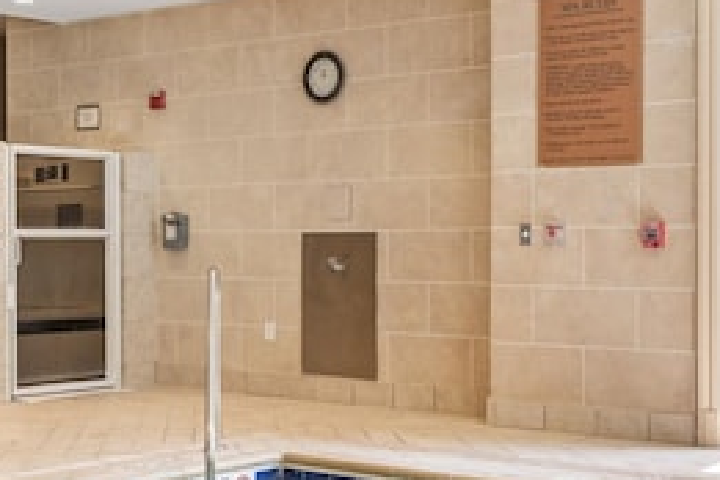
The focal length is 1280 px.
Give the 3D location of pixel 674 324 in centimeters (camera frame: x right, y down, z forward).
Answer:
(152, 41, 627)

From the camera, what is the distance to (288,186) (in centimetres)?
799

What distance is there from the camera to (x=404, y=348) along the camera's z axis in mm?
7495

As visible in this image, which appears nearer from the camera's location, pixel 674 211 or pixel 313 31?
pixel 674 211

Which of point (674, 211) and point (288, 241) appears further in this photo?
point (288, 241)

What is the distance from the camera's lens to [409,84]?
743 cm

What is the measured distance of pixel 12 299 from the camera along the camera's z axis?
304 inches

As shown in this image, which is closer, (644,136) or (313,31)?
(644,136)

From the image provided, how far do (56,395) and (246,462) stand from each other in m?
2.73

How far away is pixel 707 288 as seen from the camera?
614 cm

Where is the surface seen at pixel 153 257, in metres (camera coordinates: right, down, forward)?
(-1.42, 0.12, 8.68)

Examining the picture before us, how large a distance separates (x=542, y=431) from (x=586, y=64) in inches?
73.7

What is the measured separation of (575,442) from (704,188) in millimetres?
1356

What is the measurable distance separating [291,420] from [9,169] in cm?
246

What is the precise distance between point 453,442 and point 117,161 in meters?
3.41

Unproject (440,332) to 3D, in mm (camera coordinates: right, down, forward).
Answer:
(454, 530, 7338)

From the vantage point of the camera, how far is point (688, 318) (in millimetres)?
6227

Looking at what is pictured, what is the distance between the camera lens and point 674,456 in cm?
582

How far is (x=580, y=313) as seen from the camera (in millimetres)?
6556

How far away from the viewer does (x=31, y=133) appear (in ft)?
30.6

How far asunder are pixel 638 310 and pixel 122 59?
4204 mm
